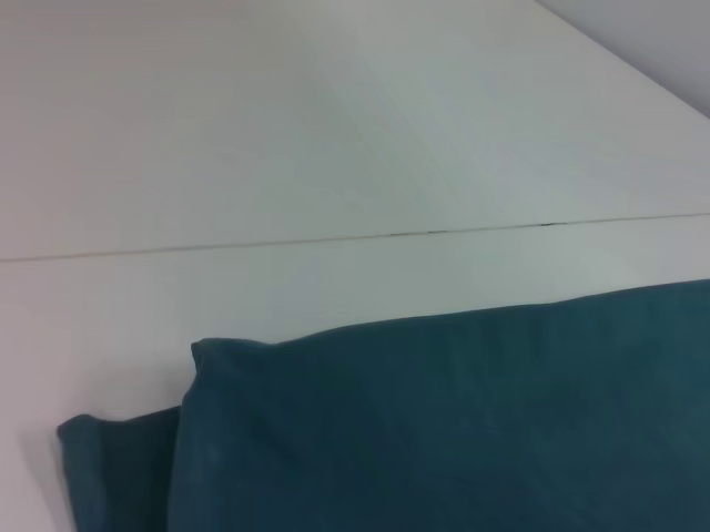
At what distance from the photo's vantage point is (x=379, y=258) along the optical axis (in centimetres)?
41.3

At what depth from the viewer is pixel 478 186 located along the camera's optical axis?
0.53 metres

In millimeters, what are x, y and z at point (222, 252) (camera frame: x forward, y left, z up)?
(373, 69, 10)

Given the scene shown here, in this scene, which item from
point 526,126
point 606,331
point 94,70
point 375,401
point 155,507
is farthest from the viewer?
point 526,126

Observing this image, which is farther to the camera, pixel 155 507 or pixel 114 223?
pixel 114 223

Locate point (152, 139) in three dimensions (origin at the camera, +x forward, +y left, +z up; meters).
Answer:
(0.443, 0.127, 0.086)

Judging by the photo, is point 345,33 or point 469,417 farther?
point 345,33

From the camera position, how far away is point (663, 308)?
0.46 metres

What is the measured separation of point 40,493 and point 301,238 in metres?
0.21

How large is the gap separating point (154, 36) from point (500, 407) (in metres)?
0.42

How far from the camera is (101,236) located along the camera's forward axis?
0.35m

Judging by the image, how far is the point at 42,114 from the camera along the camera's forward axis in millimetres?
428

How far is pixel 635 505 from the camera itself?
31.1 cm

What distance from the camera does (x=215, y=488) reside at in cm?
25.0

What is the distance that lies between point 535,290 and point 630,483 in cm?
14.5

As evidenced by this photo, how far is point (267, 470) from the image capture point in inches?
10.43

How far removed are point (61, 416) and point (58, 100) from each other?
25.8 centimetres
